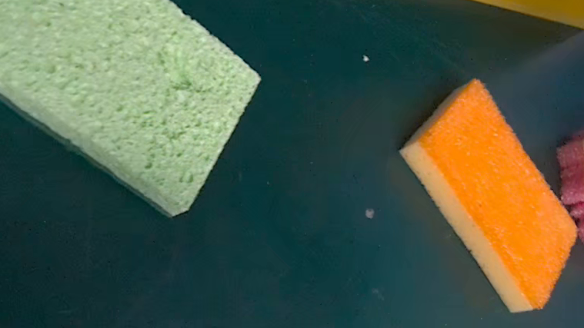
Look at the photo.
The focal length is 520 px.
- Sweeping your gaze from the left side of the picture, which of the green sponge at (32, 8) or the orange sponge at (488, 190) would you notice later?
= the orange sponge
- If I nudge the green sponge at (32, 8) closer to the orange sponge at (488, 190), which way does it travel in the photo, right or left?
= right
